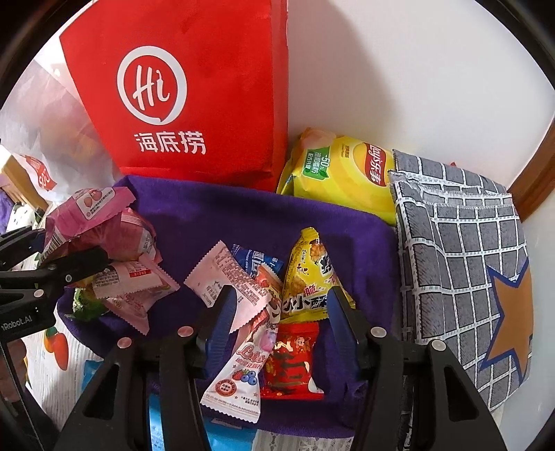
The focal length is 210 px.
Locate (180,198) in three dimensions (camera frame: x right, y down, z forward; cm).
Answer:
(-12.1, -4.4, 23.3)

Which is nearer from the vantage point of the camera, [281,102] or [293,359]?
[293,359]

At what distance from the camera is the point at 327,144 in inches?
9.17

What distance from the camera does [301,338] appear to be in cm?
15.7

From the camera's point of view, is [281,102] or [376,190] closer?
[281,102]

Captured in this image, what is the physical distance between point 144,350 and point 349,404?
151mm

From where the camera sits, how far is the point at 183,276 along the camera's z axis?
197mm

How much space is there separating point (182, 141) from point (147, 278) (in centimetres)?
13.2

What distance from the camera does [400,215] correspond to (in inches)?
7.09

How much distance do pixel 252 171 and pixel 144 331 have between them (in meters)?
0.185

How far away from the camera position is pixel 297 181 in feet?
0.723

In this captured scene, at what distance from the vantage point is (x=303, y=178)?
219 mm

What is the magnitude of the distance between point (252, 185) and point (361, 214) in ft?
0.380

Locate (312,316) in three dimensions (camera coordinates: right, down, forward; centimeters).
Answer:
(2.6, 6.8, 17.1)

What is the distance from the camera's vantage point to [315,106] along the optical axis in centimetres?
23.5

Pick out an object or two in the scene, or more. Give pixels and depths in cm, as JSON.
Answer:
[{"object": "glossy yellow chips bag", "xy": [340, 173], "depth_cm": 22.0}, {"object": "fuzzy purple cloth", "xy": [243, 215], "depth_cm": 22.8}, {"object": "pale pink wrapper", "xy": [229, 278], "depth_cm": 16.4}]

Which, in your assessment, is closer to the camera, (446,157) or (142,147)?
(142,147)

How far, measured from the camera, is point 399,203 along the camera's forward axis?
0.181 m
